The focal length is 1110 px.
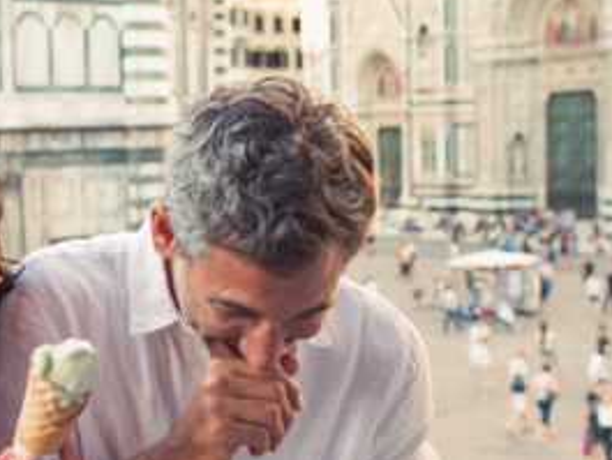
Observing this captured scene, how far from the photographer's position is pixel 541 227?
33.5 metres

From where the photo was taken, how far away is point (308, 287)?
1.74 m

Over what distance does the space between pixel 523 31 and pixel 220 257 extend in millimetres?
37944

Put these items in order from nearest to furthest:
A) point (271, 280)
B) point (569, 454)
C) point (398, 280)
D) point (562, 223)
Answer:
point (271, 280), point (569, 454), point (398, 280), point (562, 223)

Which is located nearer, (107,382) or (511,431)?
(107,382)

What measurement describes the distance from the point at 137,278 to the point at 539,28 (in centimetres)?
3770

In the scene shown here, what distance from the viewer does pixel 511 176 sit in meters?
38.4

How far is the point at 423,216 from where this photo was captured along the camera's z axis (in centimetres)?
3986

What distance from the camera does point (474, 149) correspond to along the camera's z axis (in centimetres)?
3936

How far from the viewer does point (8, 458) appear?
1654 mm

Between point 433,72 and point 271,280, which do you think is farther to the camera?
point 433,72

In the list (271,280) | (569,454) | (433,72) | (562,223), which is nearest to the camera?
(271,280)

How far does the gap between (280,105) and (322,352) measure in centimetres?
53

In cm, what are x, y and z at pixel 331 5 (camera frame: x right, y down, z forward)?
(91, -881, 4505)

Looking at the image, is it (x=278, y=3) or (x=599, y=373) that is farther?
(x=278, y=3)

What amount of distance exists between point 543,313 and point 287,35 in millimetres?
37575

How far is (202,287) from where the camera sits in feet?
5.77

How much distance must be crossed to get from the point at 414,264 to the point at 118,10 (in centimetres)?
1433

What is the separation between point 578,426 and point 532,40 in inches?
997

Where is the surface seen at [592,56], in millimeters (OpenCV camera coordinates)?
(8796, -5347, 36700)

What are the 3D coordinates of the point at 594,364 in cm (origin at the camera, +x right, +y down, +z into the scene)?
(374, 177, 1514)

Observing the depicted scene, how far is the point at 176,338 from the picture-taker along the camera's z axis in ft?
6.47

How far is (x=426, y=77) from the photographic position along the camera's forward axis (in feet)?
134
